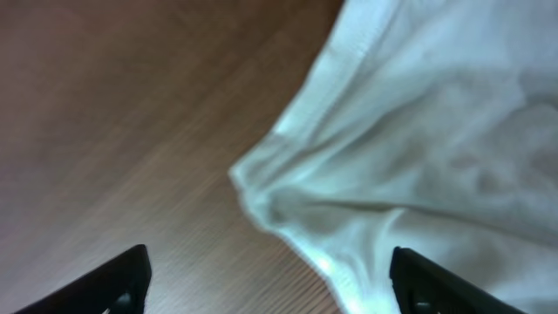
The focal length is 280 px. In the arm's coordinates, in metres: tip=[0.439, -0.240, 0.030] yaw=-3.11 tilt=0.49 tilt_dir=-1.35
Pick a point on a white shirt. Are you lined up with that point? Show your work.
White shirt: pixel (418, 130)
Going straight down, the gripper lands at: (284, 233)
Offset right in the image ≈ 0.062 m
Offset up in the image ≈ 0.049 m
Image right, in the arm's axes = (cos(yaw), sin(yaw)) = (cos(-3.11), sin(-3.11)) = (-1.000, -0.032)
Image up, in the arm's axes = (-sin(yaw), cos(yaw)) = (0.032, -1.000)
Move = offset right × image right + offset up × image up = 0.062 × (-1.000, -0.032) + 0.049 × (0.032, -1.000) = (-0.060, -0.051) m
Target = tip + move = (0.439, -0.240) + (-0.060, -0.051) = (0.379, -0.291) m
Length of the move = √((-0.060)² + (-0.051)²) = 0.079 m
Lined up (within 0.02 m)? 0.079 ≥ 0.02, so no
